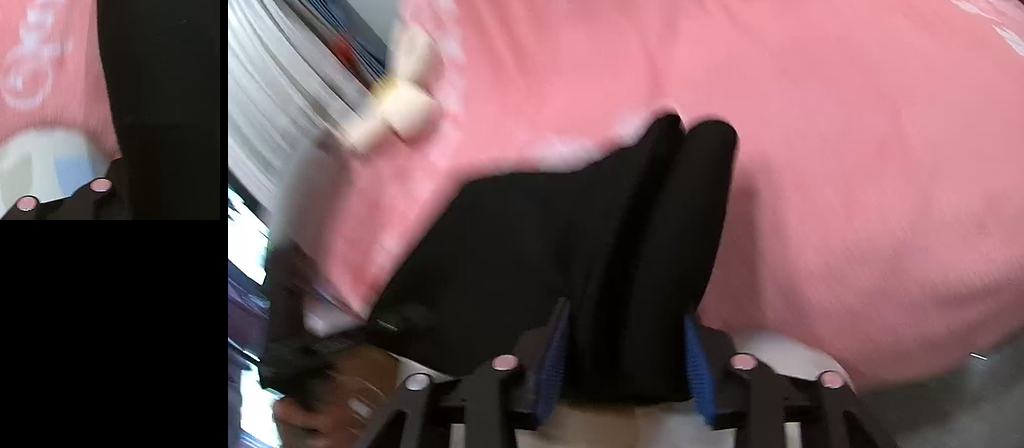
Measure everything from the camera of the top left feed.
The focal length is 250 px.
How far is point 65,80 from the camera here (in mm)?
186

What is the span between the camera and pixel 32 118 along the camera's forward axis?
0.19m

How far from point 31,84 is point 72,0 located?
73 millimetres

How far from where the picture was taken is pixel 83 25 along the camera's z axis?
187mm

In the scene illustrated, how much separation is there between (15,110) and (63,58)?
0.06m

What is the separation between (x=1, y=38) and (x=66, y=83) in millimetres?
65

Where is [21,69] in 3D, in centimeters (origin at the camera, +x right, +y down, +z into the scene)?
(-7.0, -2.8, 18.4)

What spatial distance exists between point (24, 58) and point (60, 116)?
0.05m

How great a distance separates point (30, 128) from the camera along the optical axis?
0.20 m

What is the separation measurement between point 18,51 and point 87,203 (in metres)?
0.14

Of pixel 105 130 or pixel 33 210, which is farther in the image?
pixel 105 130

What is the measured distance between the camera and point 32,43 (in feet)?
0.60

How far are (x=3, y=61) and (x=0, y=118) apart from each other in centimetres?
4.5

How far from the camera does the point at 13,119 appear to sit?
0.631 ft

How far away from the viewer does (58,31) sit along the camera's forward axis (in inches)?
7.28

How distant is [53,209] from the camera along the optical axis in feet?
0.26

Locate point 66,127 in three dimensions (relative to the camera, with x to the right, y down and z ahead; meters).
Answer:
(-0.034, 0.014, 0.193)

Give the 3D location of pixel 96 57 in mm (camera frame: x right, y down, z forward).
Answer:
(-11, -39, 186)

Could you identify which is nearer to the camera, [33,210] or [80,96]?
[33,210]

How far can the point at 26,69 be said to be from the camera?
0.18 m
